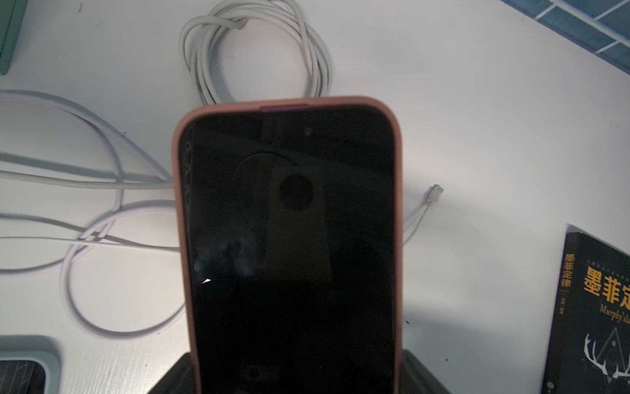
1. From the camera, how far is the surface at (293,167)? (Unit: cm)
7.2cm.
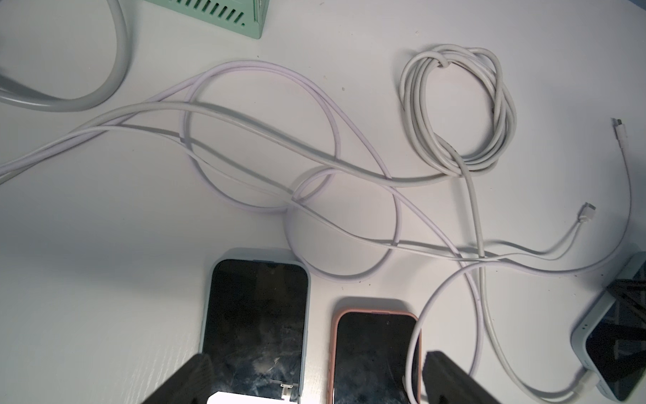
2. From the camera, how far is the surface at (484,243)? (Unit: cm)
23.1cm.
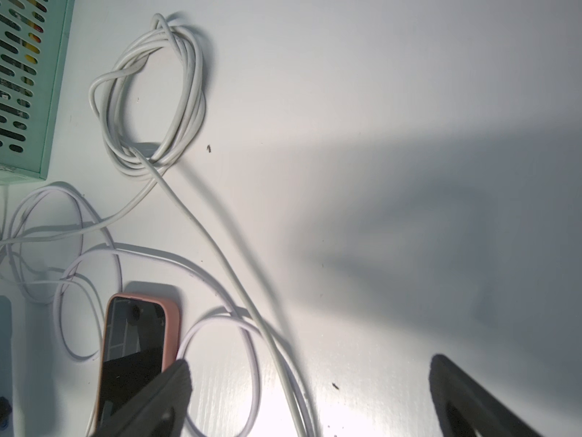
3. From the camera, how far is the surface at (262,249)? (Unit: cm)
16.6cm.
